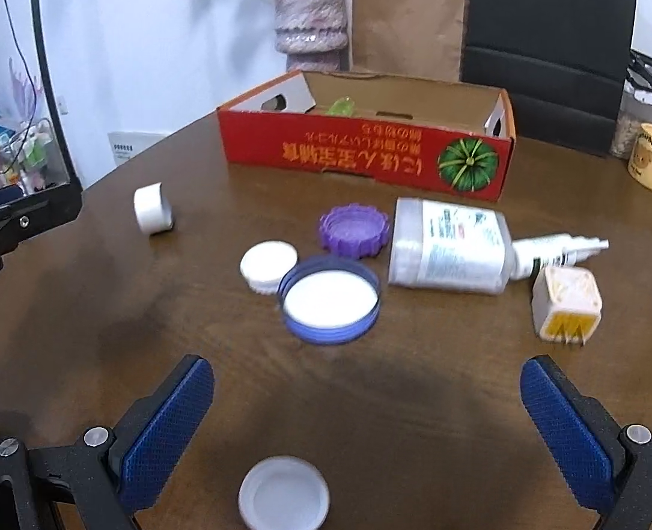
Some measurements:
### which one closer to camera, the white lid seen at (x=283, y=499) or the beige plug adapter seen at (x=566, y=303)?
Looks like the white lid.

### Between the purple lid seen at (x=354, y=229) and the red cardboard box seen at (x=368, y=155), what's closest to the camera?
Should be the purple lid.

### How far is the purple lid seen at (x=354, y=229) to the beige plug adapter seen at (x=566, y=303)?
Just about 161 millimeters.

### Looking at this photo, is the surface at (x=175, y=15) or the surface at (x=108, y=379) farther from where the picture was taken?
The surface at (x=175, y=15), I'd say.

### Depth of the blue-rimmed lid seen at (x=328, y=300) from the viewer?
241 millimeters from the camera.

